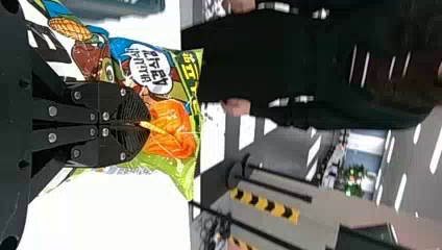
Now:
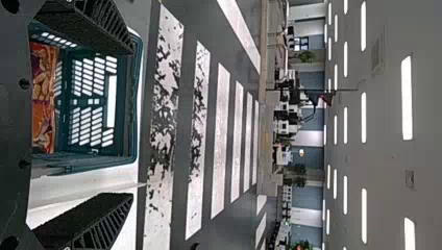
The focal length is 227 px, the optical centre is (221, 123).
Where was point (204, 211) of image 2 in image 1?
[257, 127]
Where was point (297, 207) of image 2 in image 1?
[357, 134]
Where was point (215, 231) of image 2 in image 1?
[267, 147]
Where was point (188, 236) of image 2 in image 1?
[241, 148]
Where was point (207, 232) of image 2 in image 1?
[259, 147]
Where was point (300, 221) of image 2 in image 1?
[358, 147]
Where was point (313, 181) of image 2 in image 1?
hidden
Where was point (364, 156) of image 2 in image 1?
out of view
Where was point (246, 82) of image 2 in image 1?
out of view
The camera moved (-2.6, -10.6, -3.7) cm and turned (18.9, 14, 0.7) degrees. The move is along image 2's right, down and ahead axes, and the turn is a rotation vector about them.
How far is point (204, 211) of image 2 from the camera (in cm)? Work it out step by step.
In image 1: (257, 127)
Lens distortion: small
Without the rotation = (257, 127) rotated by (-18.9, -14, -0.7) degrees = (202, 205)
Parallax in y = 205 - 211 = -6 px, too small to triangulate
Estimated depth ≈ 298.8 cm
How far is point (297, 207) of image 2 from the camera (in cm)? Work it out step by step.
In image 1: (357, 134)
Lens distortion: small
Without the rotation = (357, 134) rotated by (-18.9, -14, -0.7) degrees = (297, 207)
Parallax in x = 297 - 297 = 0 px, too small to triangulate
Estimated depth ≈ 1520.6 cm
